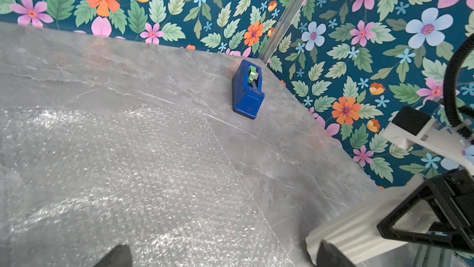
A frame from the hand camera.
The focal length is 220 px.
If the image were rotated a full 360 degrees, which side would the vase be on, right or left?
right
If every pixel's y is replaced by the image height minus y, which side of the vase does the blue tape dispenser land on, left or right?
left
A laser rangefinder at the camera fires one pulse that strikes both the vase and the blue tape dispenser. Does the reflection off the vase come back later?
no
If the gripper swept sideways toward the blue tape dispenser, which of its sides, right or left, would the gripper reach first, as seen from the camera?
left
